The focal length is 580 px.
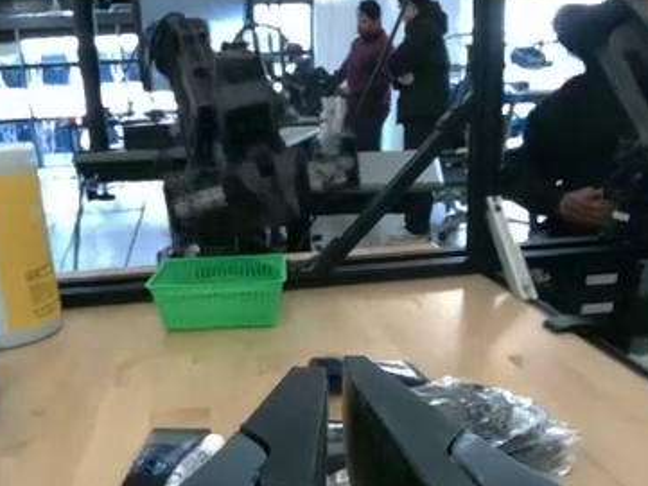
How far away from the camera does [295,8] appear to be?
3.75 meters

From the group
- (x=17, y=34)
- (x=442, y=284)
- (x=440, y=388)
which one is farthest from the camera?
(x=17, y=34)

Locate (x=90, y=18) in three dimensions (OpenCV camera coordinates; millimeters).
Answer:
(-513, -492, 1258)

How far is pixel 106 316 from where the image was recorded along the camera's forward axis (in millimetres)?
691

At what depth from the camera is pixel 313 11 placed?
3769 millimetres

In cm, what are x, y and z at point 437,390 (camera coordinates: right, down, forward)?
(8.4, 11.1, 44.1)

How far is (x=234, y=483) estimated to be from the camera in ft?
0.20

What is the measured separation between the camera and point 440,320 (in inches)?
25.78

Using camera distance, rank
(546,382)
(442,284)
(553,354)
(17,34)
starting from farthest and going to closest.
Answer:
(17,34), (442,284), (553,354), (546,382)

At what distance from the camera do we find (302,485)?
0.06 metres

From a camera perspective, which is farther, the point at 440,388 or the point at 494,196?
the point at 494,196

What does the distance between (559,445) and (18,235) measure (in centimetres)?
54.2

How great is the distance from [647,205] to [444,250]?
0.915 feet

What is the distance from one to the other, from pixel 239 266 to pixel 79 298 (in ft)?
0.71

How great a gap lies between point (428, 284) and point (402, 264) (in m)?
0.05

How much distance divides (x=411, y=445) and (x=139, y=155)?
1236 mm

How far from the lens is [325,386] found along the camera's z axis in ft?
0.30

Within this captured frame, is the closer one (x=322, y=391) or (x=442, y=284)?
(x=322, y=391)

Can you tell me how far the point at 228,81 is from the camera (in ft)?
1.84

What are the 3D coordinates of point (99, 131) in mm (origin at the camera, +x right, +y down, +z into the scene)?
(-512, -253, 1297)

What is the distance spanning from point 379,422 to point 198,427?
1.316ft

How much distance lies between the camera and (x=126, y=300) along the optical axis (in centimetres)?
73.5

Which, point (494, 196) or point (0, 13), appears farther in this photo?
point (0, 13)
